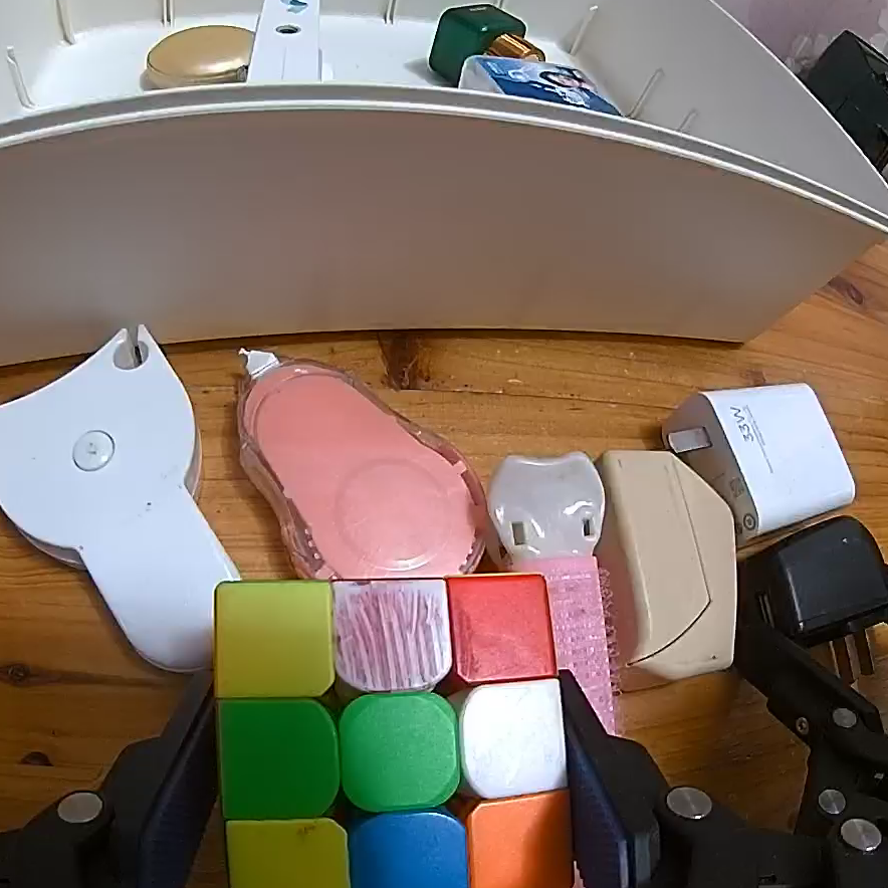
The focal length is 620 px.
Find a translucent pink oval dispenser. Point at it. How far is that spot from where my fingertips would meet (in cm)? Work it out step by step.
Where the fingertips would meet: pixel (376, 688), depth ≈ 13.1 cm
Translucent pink oval dispenser: pixel (363, 483), depth ≈ 14.3 cm
Forward = object depth - fingertip depth = 14.3 - 13.1 = 1.2 cm
Right of the fingertips ≈ -0.3 cm
Down from the fingertips ≈ -4.5 cm
Distance = sqrt(forward^2 + right^2 + down^2) = sqrt(1.2^2 + (-0.3)^2 + (-4.5)^2) = 4.7 cm
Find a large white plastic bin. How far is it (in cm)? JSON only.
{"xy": [338, 227], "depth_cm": 12.6}
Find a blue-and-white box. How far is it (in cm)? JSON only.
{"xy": [538, 86], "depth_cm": 18.9}
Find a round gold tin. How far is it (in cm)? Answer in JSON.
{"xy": [199, 56], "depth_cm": 19.8}
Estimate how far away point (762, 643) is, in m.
0.147
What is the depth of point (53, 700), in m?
0.129
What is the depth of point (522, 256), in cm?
14.4
